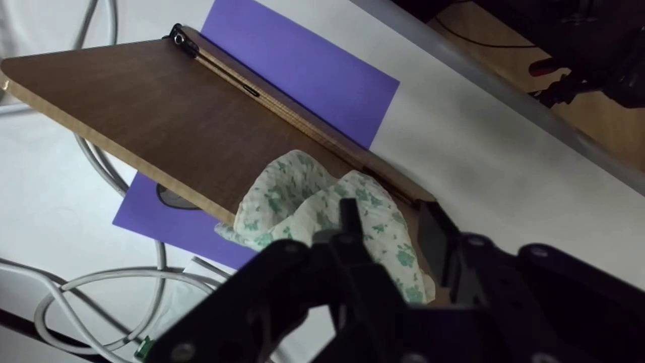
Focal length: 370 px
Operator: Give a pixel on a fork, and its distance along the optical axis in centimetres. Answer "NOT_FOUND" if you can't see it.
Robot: NOT_FOUND
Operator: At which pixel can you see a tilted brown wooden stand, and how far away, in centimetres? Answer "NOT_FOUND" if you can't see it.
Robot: x=151, y=111, 28.4 centimetres
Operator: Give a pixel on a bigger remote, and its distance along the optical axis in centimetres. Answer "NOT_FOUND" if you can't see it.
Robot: NOT_FOUND
